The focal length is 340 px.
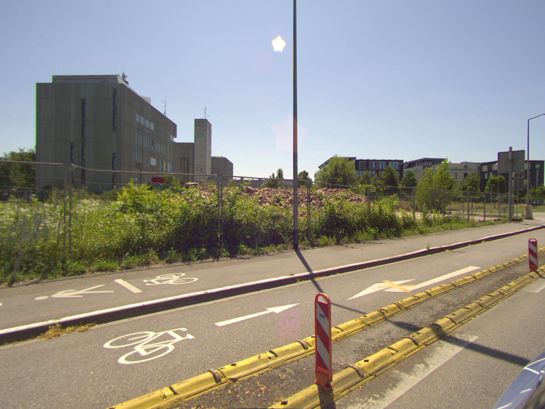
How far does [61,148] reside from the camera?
222 feet

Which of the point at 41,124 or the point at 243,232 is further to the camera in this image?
the point at 41,124

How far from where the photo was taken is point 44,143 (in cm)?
6753

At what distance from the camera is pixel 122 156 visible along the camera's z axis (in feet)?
223

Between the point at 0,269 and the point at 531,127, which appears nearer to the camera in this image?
the point at 0,269

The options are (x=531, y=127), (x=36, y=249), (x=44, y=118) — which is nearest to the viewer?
(x=36, y=249)

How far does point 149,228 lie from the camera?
25.4ft

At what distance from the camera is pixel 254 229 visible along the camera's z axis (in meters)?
9.71

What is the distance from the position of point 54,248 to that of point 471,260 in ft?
32.4

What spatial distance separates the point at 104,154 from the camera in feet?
222

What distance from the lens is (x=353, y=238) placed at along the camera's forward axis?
11741mm

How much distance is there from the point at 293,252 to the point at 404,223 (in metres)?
7.72

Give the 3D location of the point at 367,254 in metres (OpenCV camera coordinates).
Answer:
(2.58, 1.31, 9.31)

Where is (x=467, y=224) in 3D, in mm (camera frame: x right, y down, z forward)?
(10719, 1068, 18880)

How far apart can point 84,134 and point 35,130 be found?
10119 mm

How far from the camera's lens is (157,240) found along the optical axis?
761 centimetres

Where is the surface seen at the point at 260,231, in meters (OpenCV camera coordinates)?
(-0.34, 0.74, 9.56)

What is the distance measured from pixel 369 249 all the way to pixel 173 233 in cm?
569

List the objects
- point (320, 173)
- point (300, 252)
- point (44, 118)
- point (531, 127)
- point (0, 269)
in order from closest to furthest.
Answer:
point (0, 269), point (300, 252), point (531, 127), point (320, 173), point (44, 118)

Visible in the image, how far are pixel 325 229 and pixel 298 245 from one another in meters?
1.98

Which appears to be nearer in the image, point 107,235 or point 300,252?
point 107,235

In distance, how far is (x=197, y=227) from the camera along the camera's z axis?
27.5ft

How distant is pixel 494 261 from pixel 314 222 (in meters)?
5.28
